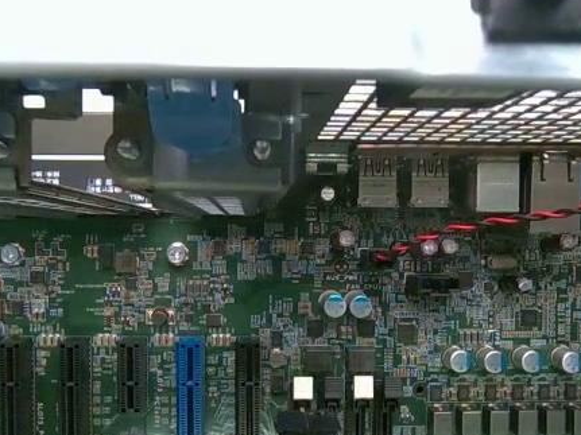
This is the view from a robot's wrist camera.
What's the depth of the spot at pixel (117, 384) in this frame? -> About 17.9 centimeters from the camera.
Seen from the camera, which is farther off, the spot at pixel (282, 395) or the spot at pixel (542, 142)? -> the spot at pixel (282, 395)
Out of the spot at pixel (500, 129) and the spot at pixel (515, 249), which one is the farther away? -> That would be the spot at pixel (515, 249).
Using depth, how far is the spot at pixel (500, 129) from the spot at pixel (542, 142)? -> Approximately 2.6 centimeters.
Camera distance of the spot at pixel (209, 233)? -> 19.2 centimeters, roughly.
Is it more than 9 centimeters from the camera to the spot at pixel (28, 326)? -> yes
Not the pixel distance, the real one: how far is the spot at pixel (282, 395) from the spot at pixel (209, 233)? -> 6.5 centimeters or so.
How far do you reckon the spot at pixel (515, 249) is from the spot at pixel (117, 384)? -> Roughly 15.2 centimeters.
